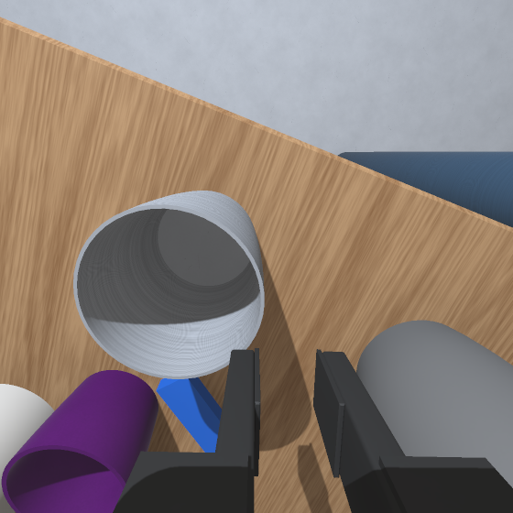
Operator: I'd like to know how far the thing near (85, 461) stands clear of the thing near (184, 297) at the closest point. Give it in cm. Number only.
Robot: 6
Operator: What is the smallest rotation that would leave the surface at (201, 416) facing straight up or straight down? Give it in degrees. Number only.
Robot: 0
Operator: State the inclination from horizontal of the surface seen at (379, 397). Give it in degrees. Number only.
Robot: 85
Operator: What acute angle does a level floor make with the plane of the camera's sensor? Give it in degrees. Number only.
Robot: 18
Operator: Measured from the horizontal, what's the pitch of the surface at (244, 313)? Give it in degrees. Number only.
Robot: 88
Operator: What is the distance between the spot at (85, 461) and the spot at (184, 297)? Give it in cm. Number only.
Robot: 11
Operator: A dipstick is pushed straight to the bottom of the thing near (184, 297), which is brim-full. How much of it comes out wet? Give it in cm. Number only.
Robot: 6
